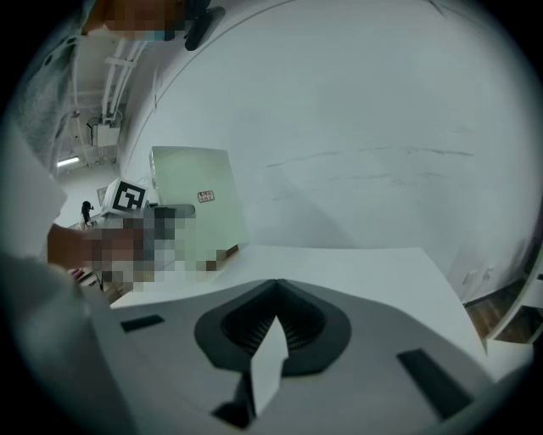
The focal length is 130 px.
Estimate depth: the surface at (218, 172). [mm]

about 368mm

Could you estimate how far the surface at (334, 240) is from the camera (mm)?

about 568mm

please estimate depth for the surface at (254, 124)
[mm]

about 536mm

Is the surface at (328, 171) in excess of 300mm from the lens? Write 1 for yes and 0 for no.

1

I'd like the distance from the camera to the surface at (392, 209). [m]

about 0.417m

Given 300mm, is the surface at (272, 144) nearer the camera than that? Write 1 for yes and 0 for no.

0

